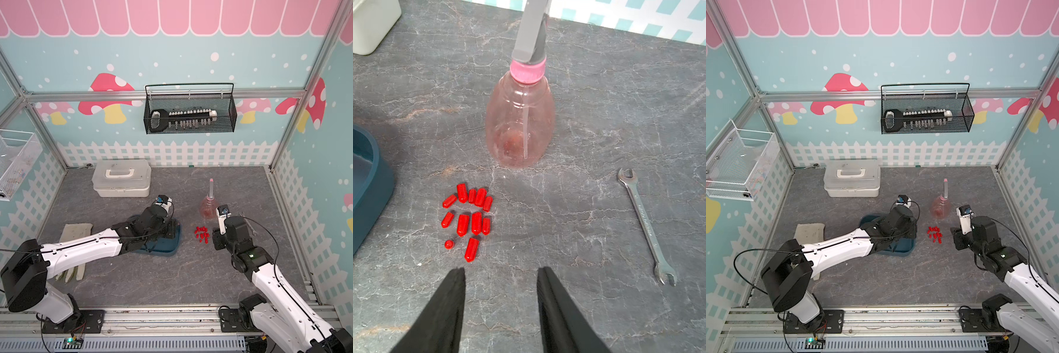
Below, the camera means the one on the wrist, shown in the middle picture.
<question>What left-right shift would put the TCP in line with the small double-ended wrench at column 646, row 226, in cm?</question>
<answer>Right 18.1cm.</answer>
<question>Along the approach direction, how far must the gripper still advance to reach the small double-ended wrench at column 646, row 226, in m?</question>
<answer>0.132m.</answer>
